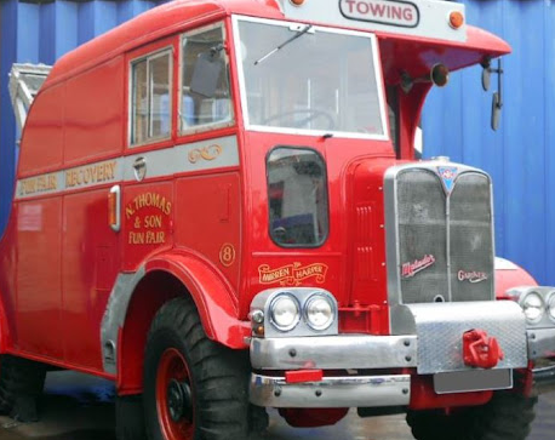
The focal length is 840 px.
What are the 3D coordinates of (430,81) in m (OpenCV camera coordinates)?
(1.09, -0.98, 6.02)

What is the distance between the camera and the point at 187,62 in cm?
527

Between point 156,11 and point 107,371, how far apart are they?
2.50 meters

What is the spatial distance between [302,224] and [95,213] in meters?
1.91

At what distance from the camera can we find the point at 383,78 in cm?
578

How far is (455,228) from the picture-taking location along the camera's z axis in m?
5.05

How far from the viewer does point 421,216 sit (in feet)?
16.1

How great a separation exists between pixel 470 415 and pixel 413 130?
2.10 meters

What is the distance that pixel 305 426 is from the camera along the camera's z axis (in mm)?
5167

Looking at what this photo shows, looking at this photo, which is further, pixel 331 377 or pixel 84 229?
pixel 84 229

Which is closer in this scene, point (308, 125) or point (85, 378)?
point (308, 125)

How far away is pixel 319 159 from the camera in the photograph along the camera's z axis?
198 inches

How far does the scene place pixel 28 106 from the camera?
8.13m

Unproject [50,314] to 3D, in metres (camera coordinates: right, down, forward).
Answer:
(-1.85, 0.77, 6.71)

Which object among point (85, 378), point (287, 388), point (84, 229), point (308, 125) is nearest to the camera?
point (287, 388)

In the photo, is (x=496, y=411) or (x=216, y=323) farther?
(x=496, y=411)

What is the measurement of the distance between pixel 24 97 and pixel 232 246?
428cm

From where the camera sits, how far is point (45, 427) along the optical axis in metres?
7.40

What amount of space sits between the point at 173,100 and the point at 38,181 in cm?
229

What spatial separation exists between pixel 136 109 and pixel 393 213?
2031 millimetres

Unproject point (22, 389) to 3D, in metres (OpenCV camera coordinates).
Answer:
(-2.35, 1.56, 7.59)

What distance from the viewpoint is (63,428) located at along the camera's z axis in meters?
7.34

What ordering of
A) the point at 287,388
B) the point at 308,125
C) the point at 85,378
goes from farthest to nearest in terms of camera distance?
the point at 85,378
the point at 308,125
the point at 287,388
